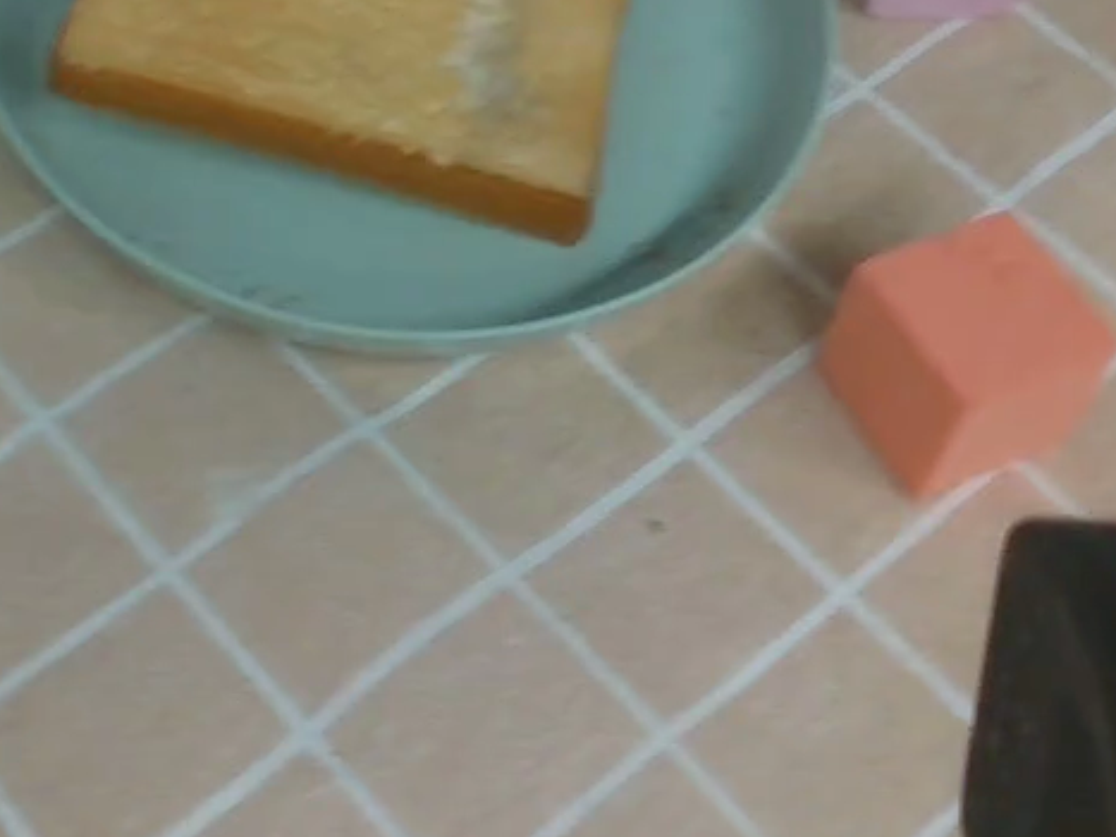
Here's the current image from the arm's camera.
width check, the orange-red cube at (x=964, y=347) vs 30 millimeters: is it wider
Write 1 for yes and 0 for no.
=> 1
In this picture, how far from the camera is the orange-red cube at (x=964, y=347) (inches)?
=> Somewhere near 15.3 inches.
